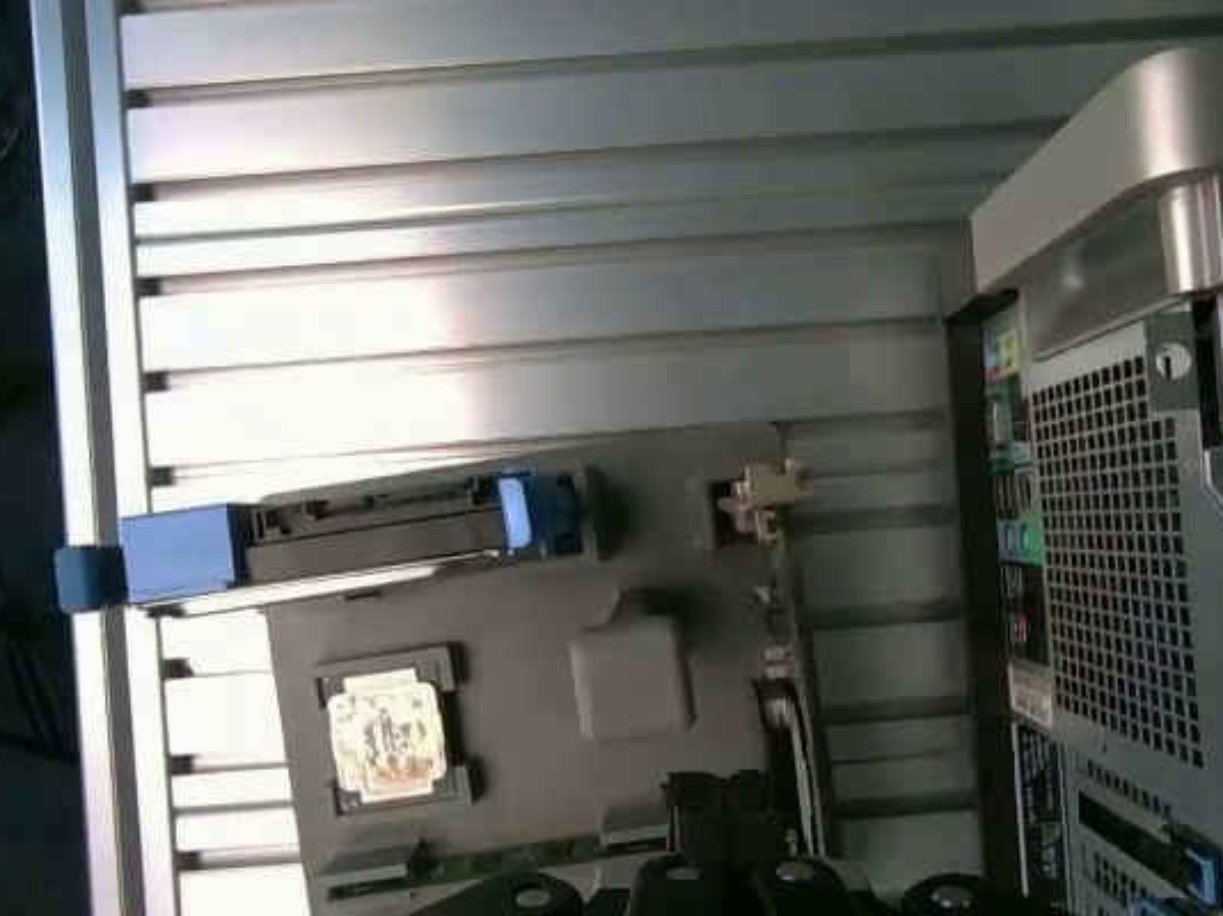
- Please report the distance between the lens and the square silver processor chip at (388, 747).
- 13.7 inches
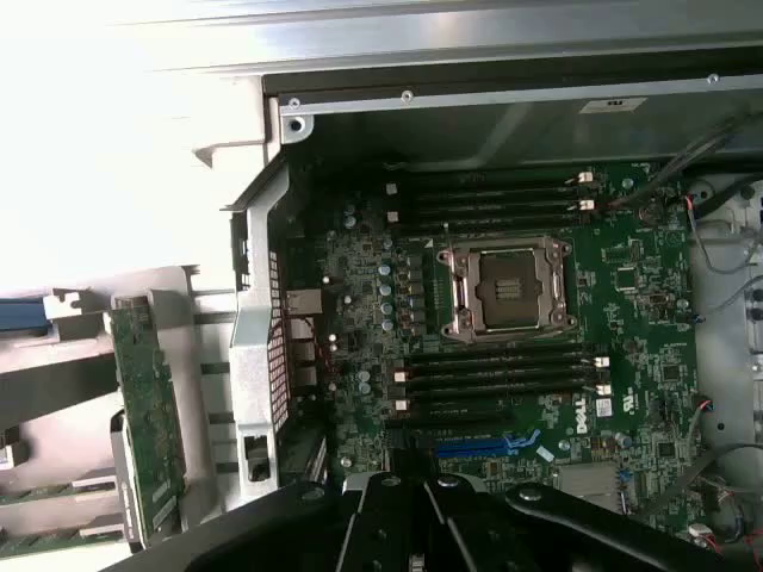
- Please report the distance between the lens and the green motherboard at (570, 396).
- 14.0 inches
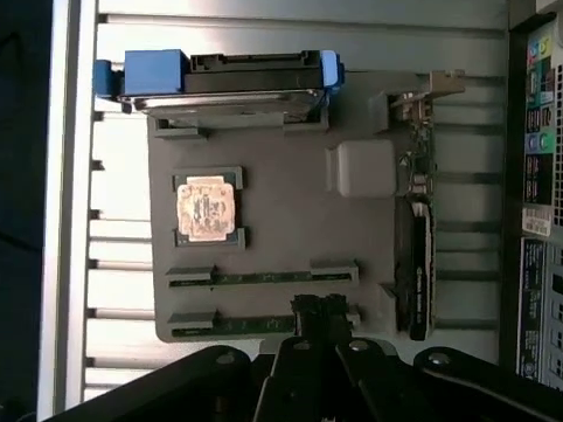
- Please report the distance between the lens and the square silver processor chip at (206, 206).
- 13.7 inches
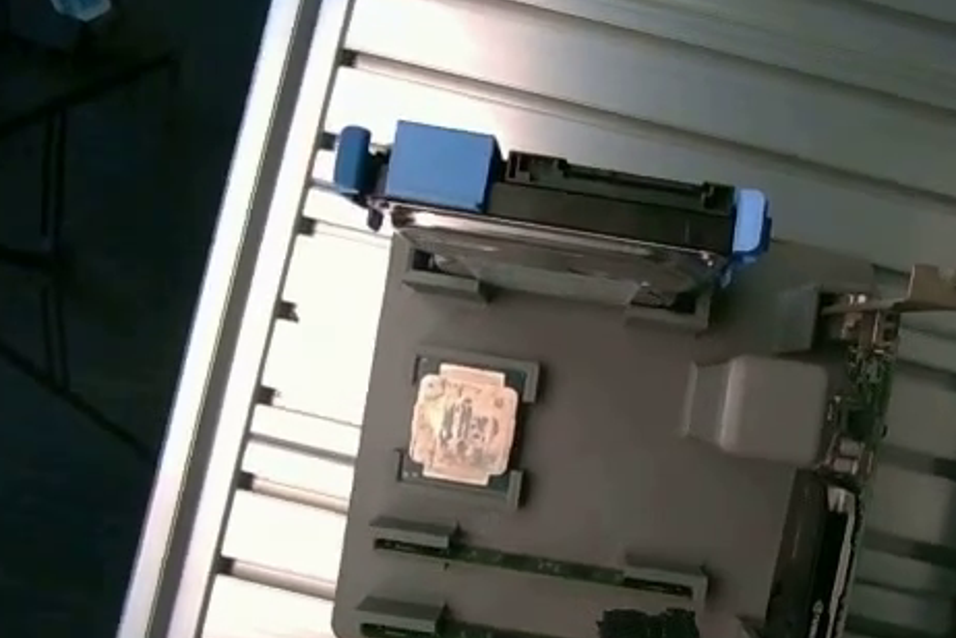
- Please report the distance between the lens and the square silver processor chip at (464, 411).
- 13.7 inches
